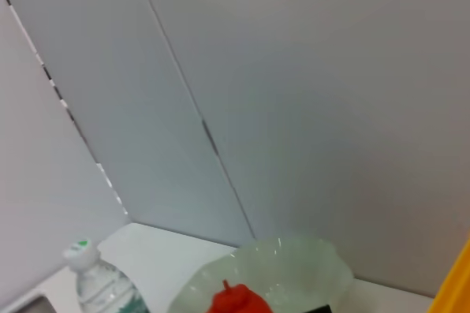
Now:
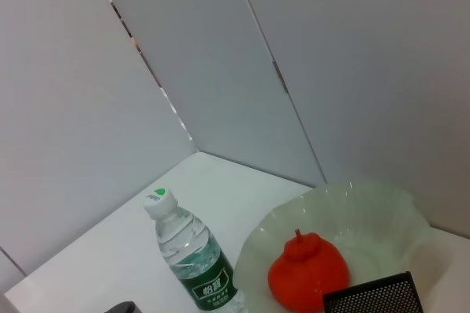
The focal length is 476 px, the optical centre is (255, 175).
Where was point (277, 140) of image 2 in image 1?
[209, 203]
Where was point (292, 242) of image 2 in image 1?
[221, 294]
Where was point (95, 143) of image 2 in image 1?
[21, 213]
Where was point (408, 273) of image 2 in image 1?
[328, 306]
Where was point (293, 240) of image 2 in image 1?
[222, 292]
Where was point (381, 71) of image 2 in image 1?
[300, 126]
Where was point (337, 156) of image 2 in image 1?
[267, 214]
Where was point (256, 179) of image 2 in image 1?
[190, 245]
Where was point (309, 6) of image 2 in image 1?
[234, 69]
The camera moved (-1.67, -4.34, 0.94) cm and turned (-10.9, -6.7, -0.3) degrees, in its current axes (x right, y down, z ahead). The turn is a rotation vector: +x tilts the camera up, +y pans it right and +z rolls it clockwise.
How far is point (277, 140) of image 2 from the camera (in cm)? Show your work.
Match in image 1: (209, 203)
Lens distortion: small
Corrected for the turn = (209, 203) rotated by (10.9, 6.7, 0.3) degrees = (265, 112)
Shift in y = 112 - 140 = -28 px
Pixels from centre = 112 - 175 = -63 px
Depth = (focal length * move down - pixels from centre * move ahead) / shift = (476 * (-4.34) - (-63) * 0.94) / (-28) = (-2065.84 - (-59.22)) / (-28) = -2006.62 / (-28) = 71.7 cm
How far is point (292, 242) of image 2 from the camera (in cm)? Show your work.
Match in image 1: (221, 294)
Lens distortion: small
Corrected for the turn = (221, 294) rotated by (10.9, 6.7, 0.3) degrees = (277, 201)
Shift in y = 201 - 242 = -41 px
Pixels from centre = 201 - 175 = 26 px
Depth = (focal length * move down - pixels from centre * move ahead) / shift = (476 * (-4.34) - 26 * 0.94) / (-41) = (-2065.84 - 24.44) / (-41) = -2090.28 / (-41) = 51.0 cm
